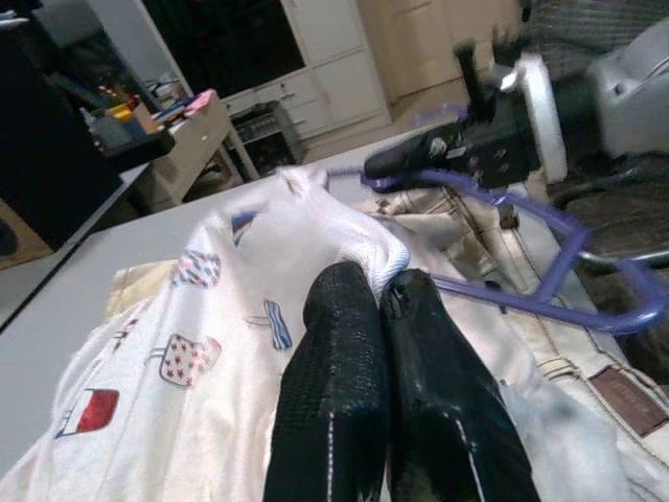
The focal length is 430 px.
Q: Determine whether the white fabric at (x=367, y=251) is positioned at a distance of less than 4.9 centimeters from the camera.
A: nope
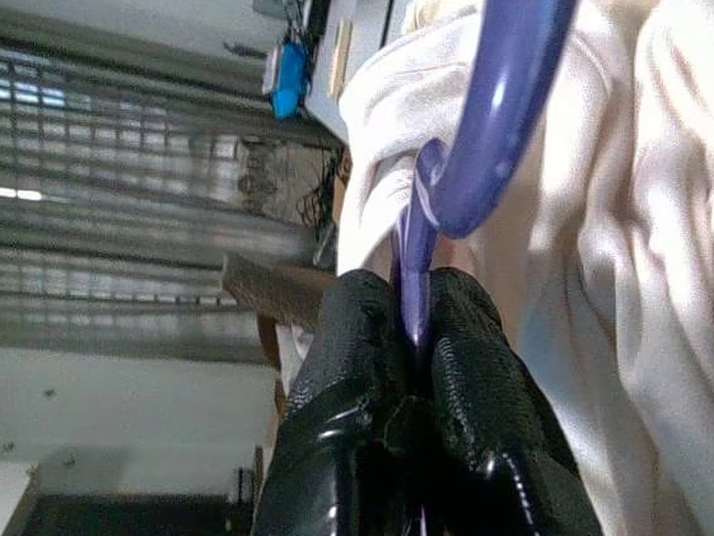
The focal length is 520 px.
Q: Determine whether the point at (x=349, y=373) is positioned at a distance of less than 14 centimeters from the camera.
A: yep
